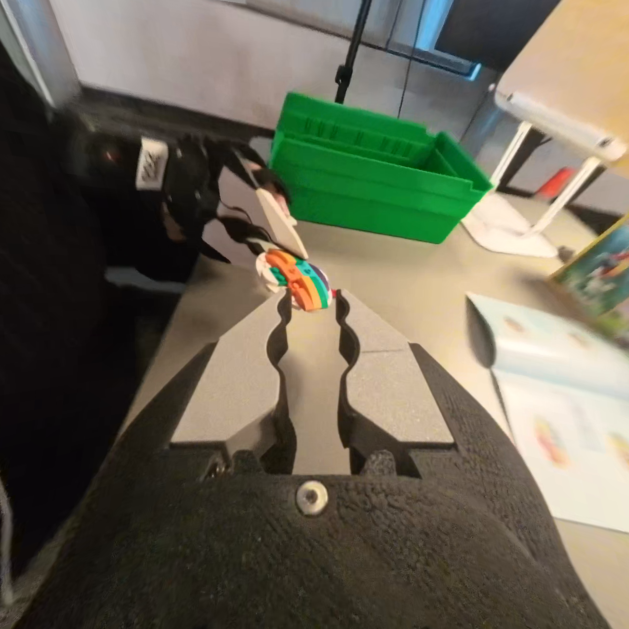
How far into the scene is point (406, 249), counting from the camera? Use millimetres. Digits only.

397

Work out how far point (463, 73) is from point (494, 60). Use millimetres. Digits only.

1535

In this picture, how far from the camera is point (205, 450)? Use millimetres. Digits only.

62

Say how much deeper point (537, 181) sits than point (183, 78). Use millimetres. Digits only.

422

Is point (463, 73) farther from the camera than point (165, 388), or is it the other way around?

point (463, 73)

What depth does the camera see point (494, 60) at? Use millimetres. Digits only.

1021

Please give distance of point (165, 388) from point (537, 181). Use millimetres. Digits only.

3551

